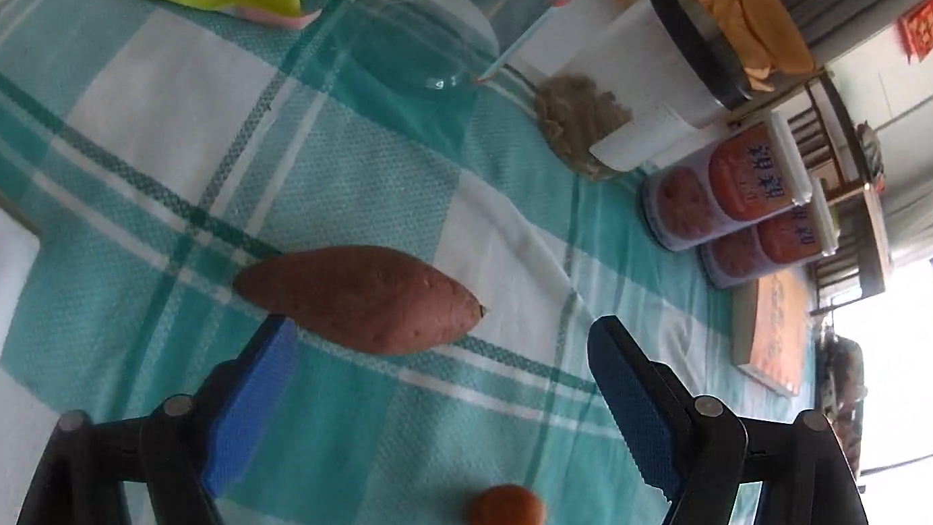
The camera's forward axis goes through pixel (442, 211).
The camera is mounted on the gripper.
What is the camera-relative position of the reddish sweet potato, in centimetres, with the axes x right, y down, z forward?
(-2.5, 2.9, 12.7)

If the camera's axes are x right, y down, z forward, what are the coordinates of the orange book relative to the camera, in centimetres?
(33.3, 12.5, 30.0)

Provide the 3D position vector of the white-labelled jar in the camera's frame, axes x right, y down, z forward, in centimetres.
(11.4, -6.3, 18.6)

